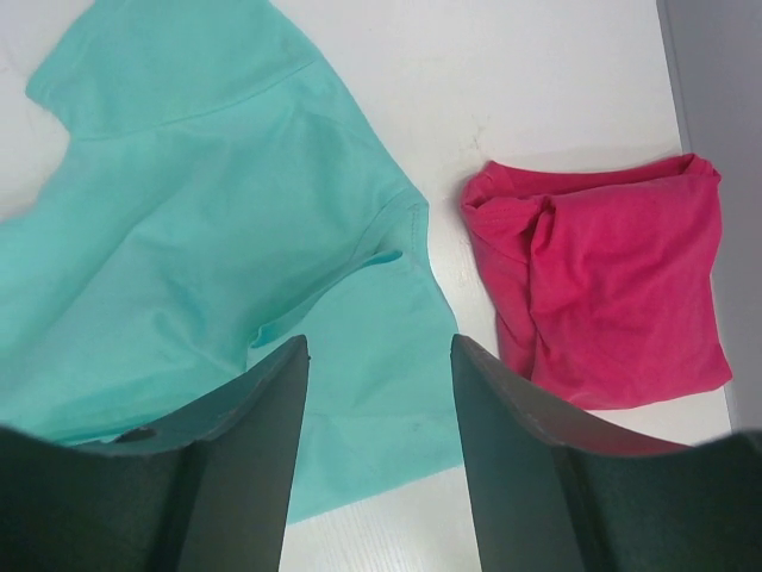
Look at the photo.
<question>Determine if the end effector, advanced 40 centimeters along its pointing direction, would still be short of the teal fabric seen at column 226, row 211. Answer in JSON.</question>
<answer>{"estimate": false}</answer>
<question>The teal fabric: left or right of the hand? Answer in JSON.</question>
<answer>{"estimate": "left"}</answer>
